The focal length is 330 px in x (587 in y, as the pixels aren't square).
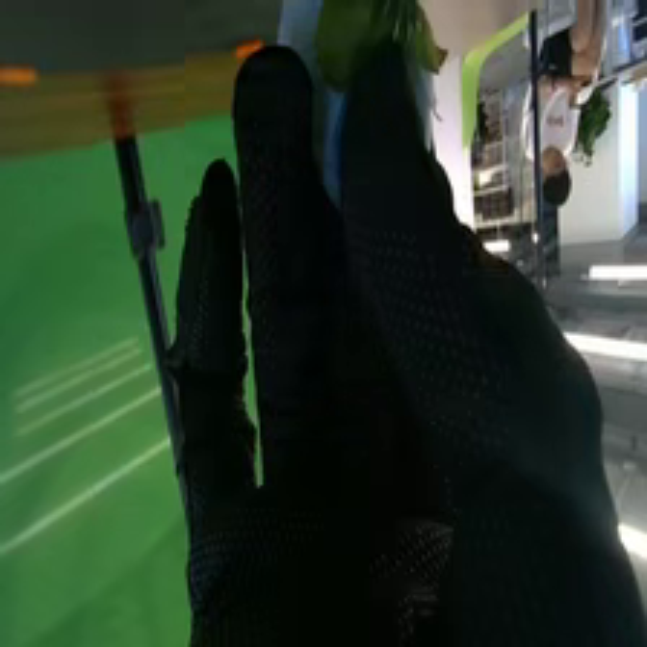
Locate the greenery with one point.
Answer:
(348, 36)

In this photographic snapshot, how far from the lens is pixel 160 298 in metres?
0.371
